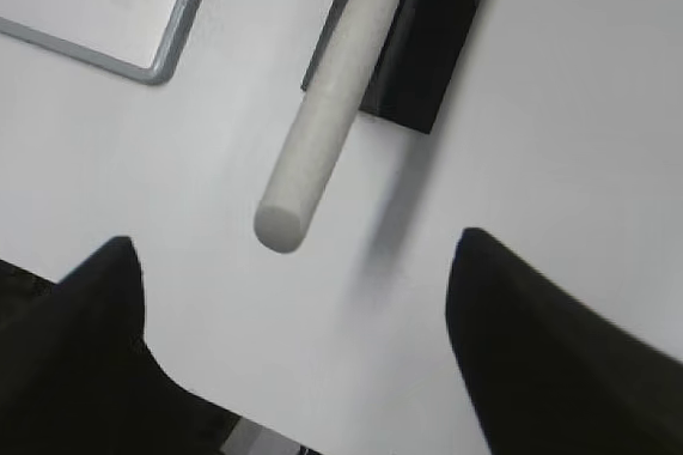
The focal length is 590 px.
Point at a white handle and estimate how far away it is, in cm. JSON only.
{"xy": [317, 135], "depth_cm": 19.4}
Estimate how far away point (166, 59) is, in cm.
35.4
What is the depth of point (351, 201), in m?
0.341
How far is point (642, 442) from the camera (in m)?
0.062
